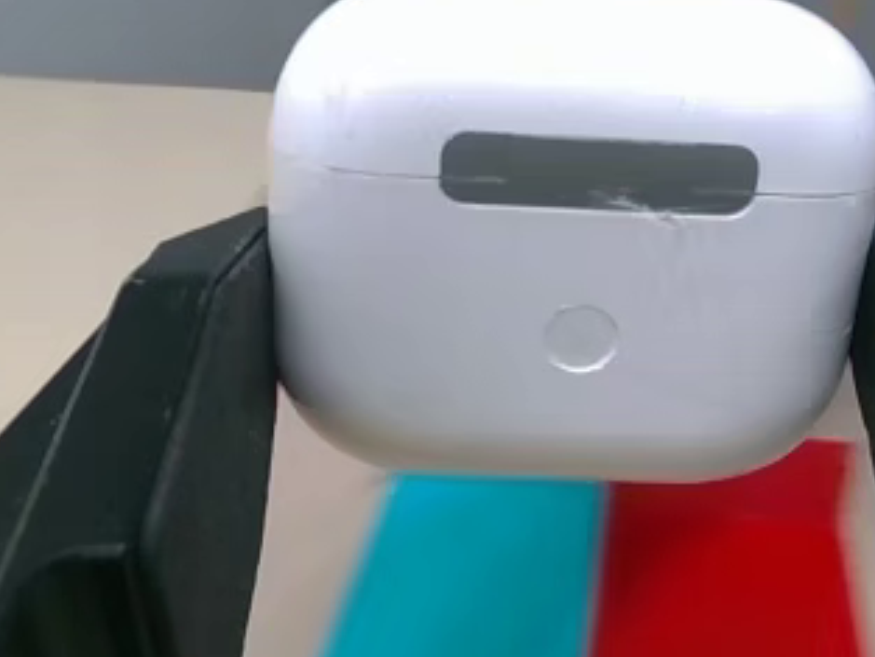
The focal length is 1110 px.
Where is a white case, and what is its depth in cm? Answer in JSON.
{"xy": [574, 205], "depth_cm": 8.6}
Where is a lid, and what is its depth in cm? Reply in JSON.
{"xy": [426, 60], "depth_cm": 8.5}
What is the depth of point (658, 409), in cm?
9.0
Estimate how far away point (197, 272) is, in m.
0.085
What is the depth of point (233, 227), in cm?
9.4
